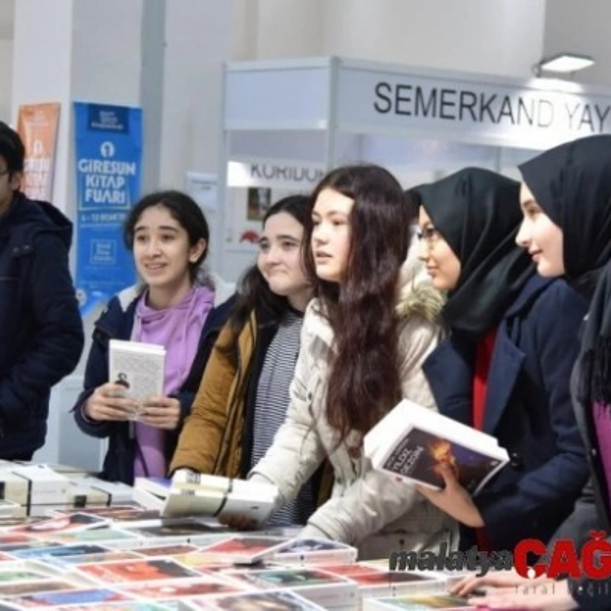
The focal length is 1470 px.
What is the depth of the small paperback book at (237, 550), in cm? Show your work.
Opposite edges: (199, 553), (290, 538)
Actual size: about 17.2 cm
Size in pixels = sqrt((290 - 199)^2 + (553 - 538)^2) = 92 px
Distance = focal length * actual size / size in pixels = 1470 * 17.2 / 92 = 274.8 cm
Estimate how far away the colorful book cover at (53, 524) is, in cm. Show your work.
Opposite edges: (10, 529), (107, 520)
Actual size: about 20.0 cm
Size in pixels = sqrt((107 - 10)^2 + (529 - 520)^2) = 97 px
Distance = focal length * actual size / size in pixels = 1470 * 20.0 / 97 = 303.1 cm
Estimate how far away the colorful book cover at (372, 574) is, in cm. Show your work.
Opposite edges: (326, 565), (426, 582)
Actual size: about 17.5 cm
Size in pixels = sqrt((426 - 326)^2 + (582 - 565)^2) = 101 px
Distance = focal length * actual size / size in pixels = 1470 * 17.5 / 101 = 254.7 cm
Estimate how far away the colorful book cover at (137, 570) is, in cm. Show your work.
Opposite edges: (77, 566), (199, 574)
Actual size: about 20.9 cm
Size in pixels = sqrt((199 - 77)^2 + (574 - 566)^2) = 122 px
Distance = focal length * actual size / size in pixels = 1470 * 20.9 / 122 = 251.8 cm
